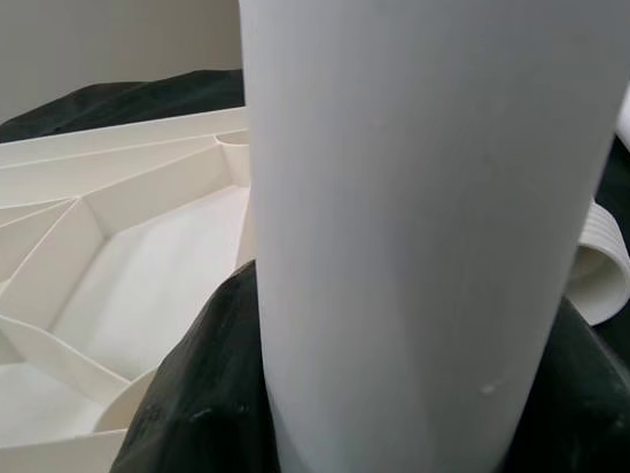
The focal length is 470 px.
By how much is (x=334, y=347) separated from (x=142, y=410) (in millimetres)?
28

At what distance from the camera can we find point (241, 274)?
0.261ft

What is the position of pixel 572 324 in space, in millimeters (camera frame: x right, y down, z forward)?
(36, 12, 64)

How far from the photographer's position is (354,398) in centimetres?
5.5

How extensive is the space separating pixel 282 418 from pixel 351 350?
0.054 feet

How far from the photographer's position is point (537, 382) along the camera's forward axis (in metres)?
0.058

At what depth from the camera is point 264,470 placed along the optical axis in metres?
0.065

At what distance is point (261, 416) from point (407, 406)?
0.020m

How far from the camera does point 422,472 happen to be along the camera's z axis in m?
0.058

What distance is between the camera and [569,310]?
67 mm

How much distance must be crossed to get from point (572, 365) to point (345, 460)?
0.101ft

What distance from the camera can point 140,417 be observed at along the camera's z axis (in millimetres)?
61

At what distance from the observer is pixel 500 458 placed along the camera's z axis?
6.2 cm

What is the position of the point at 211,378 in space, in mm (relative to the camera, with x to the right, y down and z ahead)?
(-13, 18, 59)

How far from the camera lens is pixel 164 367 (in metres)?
0.064

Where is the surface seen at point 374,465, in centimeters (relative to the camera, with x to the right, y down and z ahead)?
(0.7, 2.8, 5.8)
